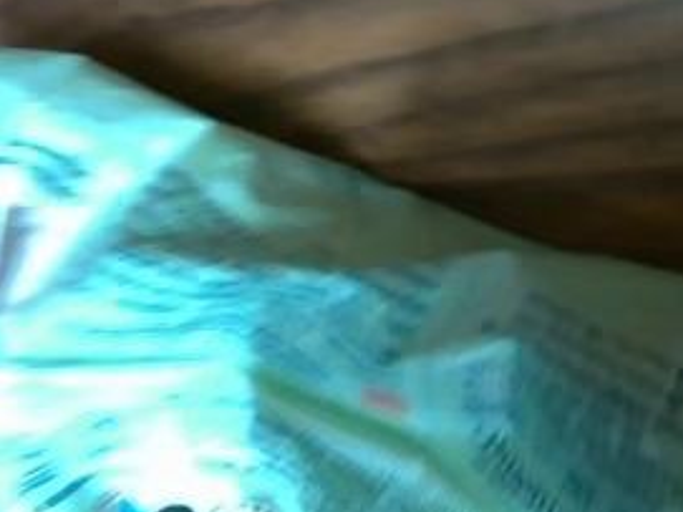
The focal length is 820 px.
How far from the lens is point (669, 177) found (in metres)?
0.08

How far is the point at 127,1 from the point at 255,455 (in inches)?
2.31

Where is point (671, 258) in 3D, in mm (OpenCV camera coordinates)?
(37, 0, 88)

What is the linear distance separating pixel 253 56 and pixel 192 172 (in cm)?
1.6

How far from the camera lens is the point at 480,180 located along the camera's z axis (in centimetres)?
9.6

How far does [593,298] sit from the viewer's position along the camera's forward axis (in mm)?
83

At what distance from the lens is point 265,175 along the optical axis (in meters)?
0.10

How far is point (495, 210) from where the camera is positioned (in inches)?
3.82

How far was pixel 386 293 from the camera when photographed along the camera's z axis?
0.09 meters

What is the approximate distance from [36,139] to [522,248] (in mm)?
61

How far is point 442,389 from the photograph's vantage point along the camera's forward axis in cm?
8.7

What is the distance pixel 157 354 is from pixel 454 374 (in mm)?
40

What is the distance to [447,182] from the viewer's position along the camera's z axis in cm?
9.9

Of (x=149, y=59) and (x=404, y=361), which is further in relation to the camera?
(x=149, y=59)

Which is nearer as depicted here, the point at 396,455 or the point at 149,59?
the point at 396,455

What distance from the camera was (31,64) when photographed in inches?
4.38

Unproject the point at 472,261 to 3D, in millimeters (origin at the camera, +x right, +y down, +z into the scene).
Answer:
(15, 1, 92)

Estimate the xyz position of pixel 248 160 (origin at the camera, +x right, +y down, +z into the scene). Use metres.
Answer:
(-0.011, -0.012, 0.103)

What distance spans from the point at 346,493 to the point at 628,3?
62mm

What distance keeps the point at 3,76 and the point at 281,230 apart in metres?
0.04

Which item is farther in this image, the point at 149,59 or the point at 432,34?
the point at 149,59
